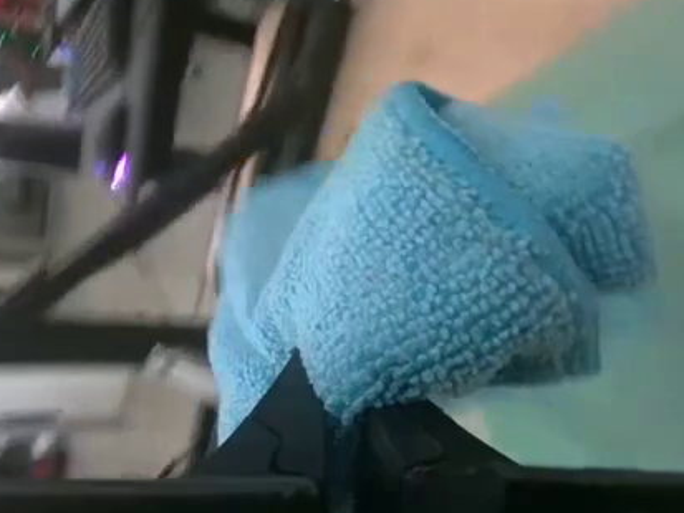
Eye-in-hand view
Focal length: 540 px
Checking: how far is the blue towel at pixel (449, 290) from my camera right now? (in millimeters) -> The blue towel at pixel (449, 290) sits about 86 mm away.
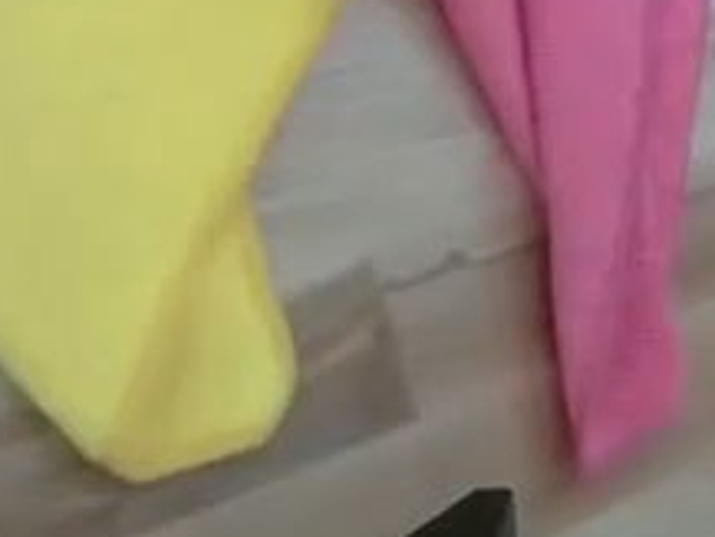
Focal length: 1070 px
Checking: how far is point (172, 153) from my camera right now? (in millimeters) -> Point (172, 153) sits about 234 mm away.
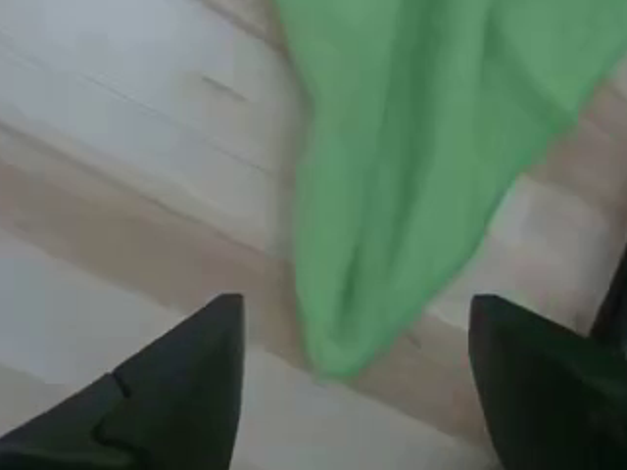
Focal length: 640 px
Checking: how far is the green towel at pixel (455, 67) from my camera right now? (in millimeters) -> The green towel at pixel (455, 67) sits about 266 mm away.
